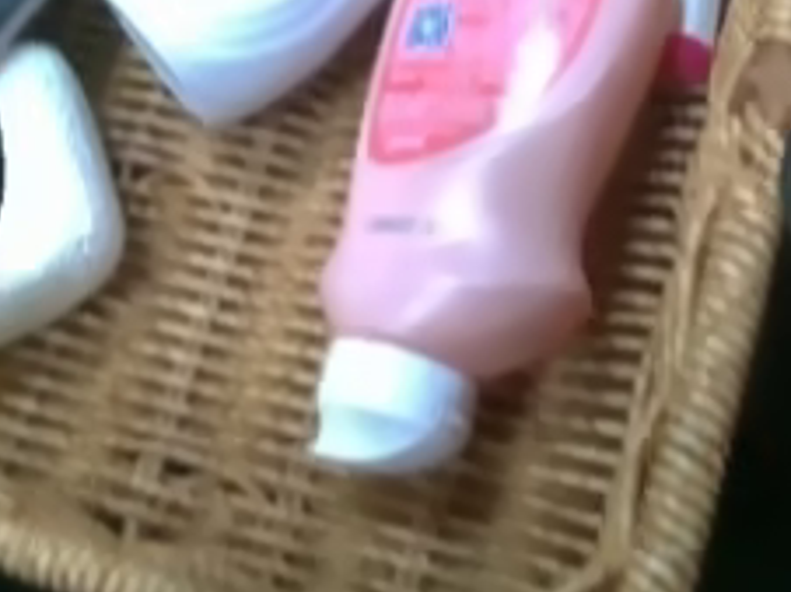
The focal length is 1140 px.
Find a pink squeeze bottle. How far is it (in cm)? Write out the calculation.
Position in the image: (537, 8)
Opposite edges: (357, 150), (585, 218)
Size in the image = sqrt((585 - 357)^2 + (218 - 150)^2) = 238 px
Actual size ≈ 4.3 cm
Depth = focal length * actual size / size in the image = 1140 * 4.3 / 238 = 20.6 cm
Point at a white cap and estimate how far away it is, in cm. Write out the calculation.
Position in the image: (397, 401)
Opposite edges: (320, 395), (466, 432)
Size in the image = sqrt((466 - 320)^2 + (432 - 395)^2) = 151 px
Actual size ≈ 2.6 cm
Depth = focal length * actual size / size in the image = 1140 * 2.6 / 151 = 19.6 cm
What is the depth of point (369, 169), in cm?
20.9
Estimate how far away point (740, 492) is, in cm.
21.2
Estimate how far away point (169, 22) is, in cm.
23.0
